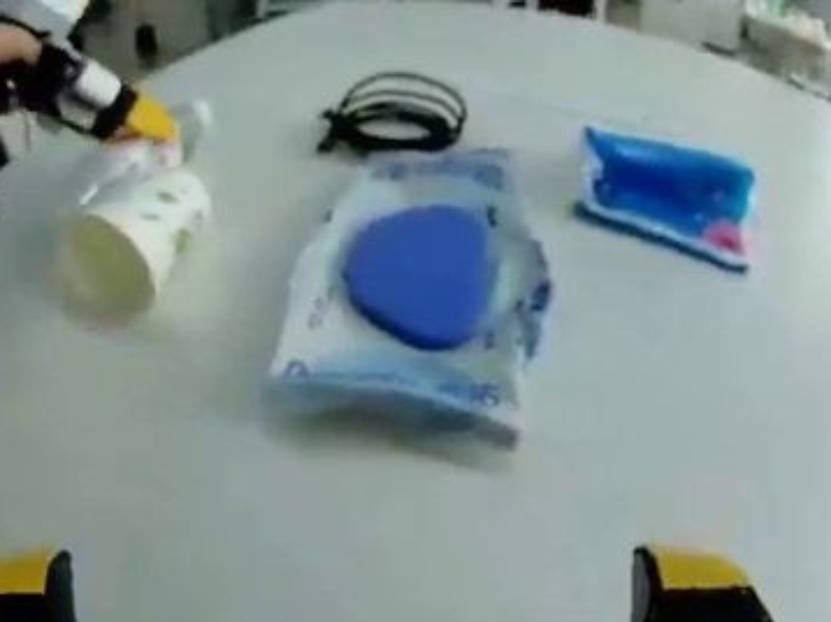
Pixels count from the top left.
- Is the blue lid at (418,265) small enough across to fit a 20 centimeters opening? Answer yes or no.
- Yes.
- How far are the blue lid at (418,265) and the paper cup at (124,242) from each other? (in centimeters) Use a full sentence.
- Between the blue lid at (418,265) and the paper cup at (124,242), the distance is 15.1 centimeters.
- camera to the blue tissue pack at (671,196) distance pls
(in centimeters) Use a full sentence.
- The camera is separated from the blue tissue pack at (671,196) by 27.0 centimeters.
